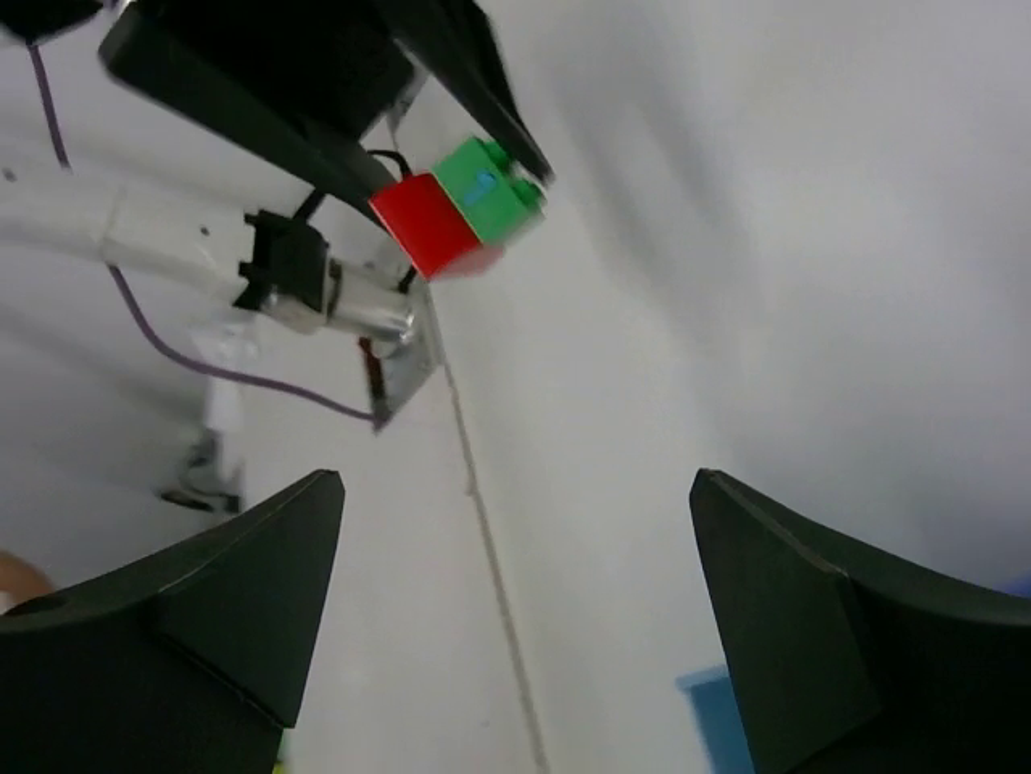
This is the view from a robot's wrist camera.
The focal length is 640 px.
Prompt: what length is the green lego at column 495, row 200
No need to be exact. Use a full sentence.
Response: The object referred to as the green lego at column 495, row 200 is roughly 0.03 m long.

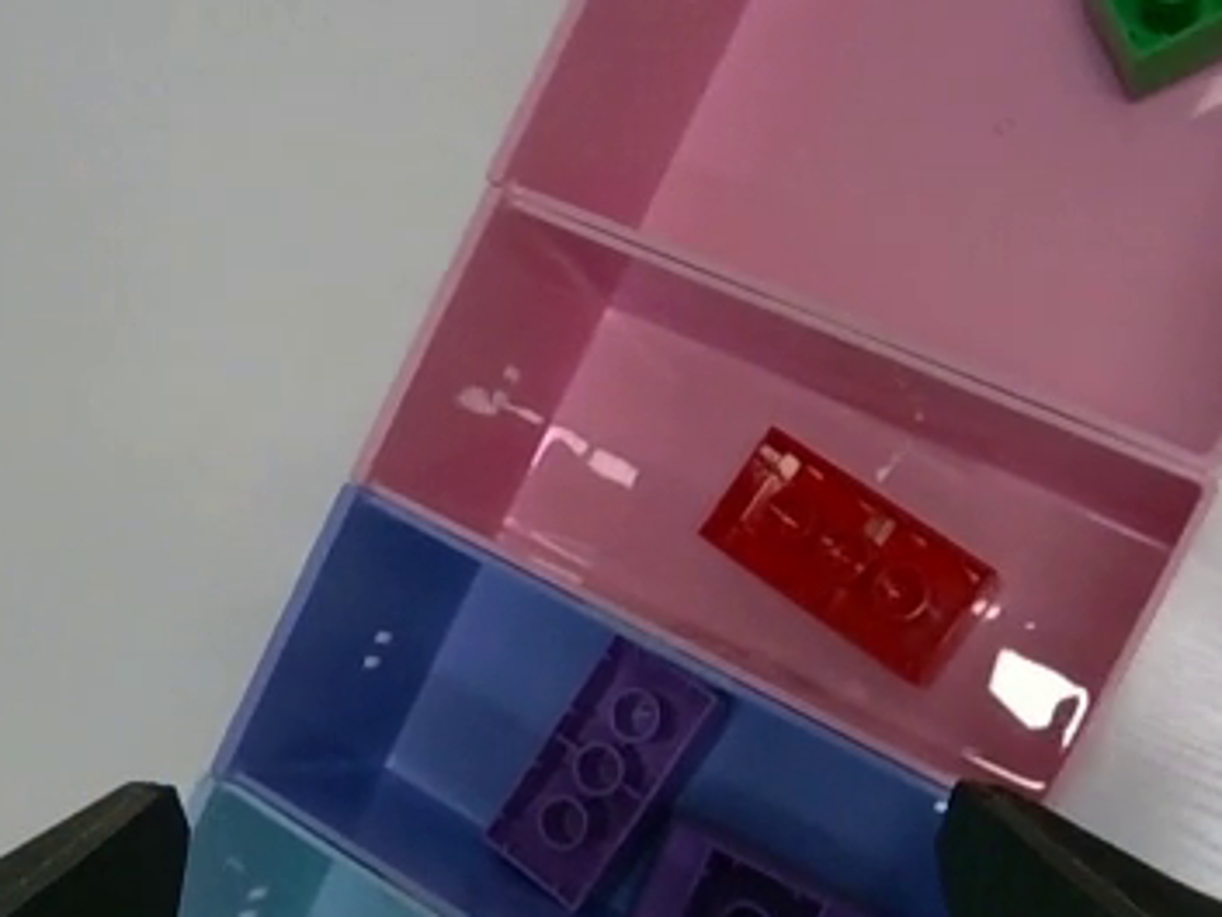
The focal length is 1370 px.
Prompt: what length is the red lego at column 841, row 550
No need to be exact. Use a full sentence.
Response: The object referred to as the red lego at column 841, row 550 is roughly 0.06 m long.

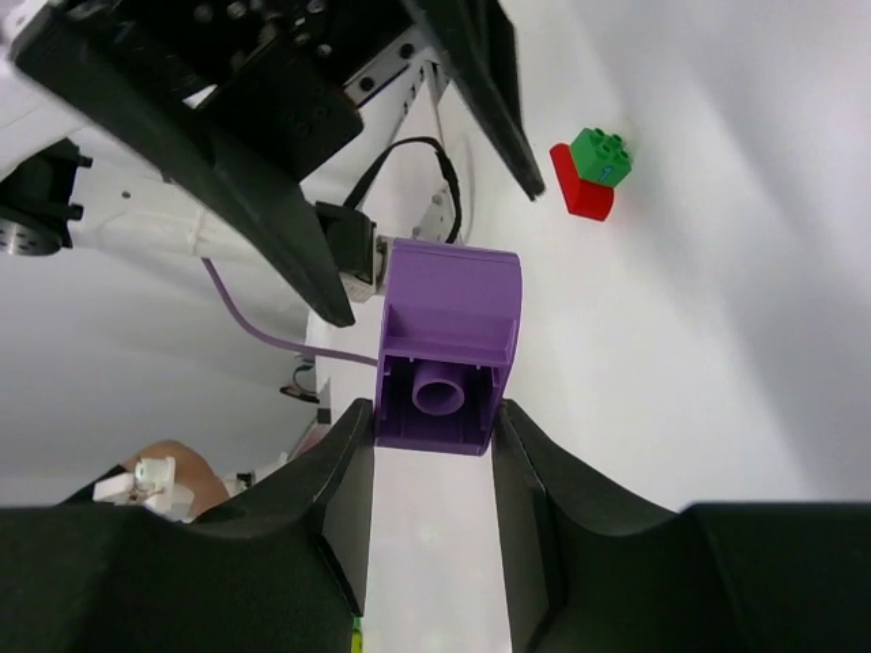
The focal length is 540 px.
Prompt: what length is the purple lego at column 452, row 305
No need to be exact. Use a full sentence.
Response: The object referred to as the purple lego at column 452, row 305 is roughly 0.05 m long.

